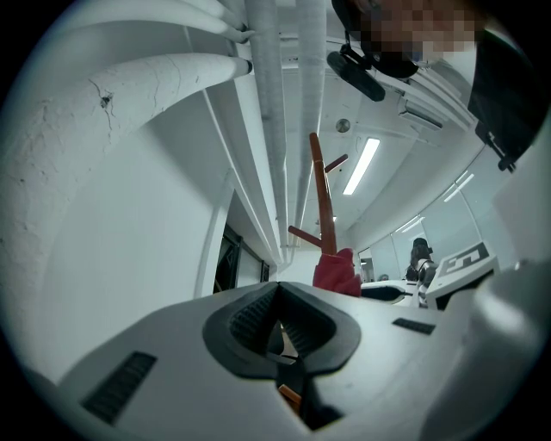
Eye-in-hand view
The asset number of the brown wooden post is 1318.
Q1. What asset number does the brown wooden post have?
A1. 1318

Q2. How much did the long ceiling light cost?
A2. I can't tell what the light cost from a photo.

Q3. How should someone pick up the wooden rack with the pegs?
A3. Grip its upright post firmly.

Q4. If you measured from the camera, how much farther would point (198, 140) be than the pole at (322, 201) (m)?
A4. approx. 0.17 meters

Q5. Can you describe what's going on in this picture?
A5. A fisheye view from a gripper looks up into a white room with ceiling pipes and strip lights, with a brown wooden post with pegs, a dark red cloth-like item, and a person partly visible at the top right.

